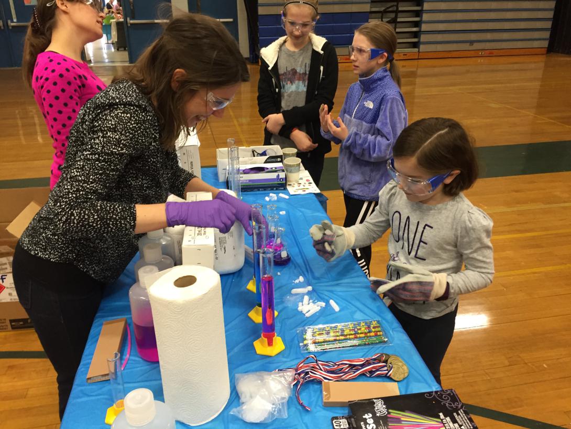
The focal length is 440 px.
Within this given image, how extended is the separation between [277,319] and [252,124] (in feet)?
16.1

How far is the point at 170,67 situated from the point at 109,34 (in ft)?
51.3

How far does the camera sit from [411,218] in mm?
1486

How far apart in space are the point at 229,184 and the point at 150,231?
37.0 inches

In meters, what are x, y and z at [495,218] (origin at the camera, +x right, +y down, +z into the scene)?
(1.68, 0.04, 3.54)

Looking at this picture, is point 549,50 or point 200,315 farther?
point 549,50

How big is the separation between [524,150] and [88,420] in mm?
5254

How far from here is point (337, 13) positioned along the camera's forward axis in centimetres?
1023

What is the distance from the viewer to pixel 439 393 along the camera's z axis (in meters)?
1.01

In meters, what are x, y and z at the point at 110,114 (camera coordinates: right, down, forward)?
(-0.44, -0.25, 1.11)

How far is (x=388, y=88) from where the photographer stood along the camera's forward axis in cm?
214

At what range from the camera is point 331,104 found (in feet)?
8.93

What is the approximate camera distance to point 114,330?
1.26 m

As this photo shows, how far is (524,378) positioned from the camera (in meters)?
2.08

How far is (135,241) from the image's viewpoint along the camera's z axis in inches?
55.0

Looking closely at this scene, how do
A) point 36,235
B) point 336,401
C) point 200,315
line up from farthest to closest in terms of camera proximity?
point 36,235
point 336,401
point 200,315

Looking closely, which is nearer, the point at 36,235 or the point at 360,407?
the point at 360,407

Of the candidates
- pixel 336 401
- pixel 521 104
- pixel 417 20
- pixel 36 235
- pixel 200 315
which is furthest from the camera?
pixel 417 20

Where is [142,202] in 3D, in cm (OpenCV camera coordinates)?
(-42, -3, 131)

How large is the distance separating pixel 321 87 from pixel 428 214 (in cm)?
150

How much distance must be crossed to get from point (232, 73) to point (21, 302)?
0.93m

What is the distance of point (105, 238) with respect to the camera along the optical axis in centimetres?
126

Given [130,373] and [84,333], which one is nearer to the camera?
[130,373]
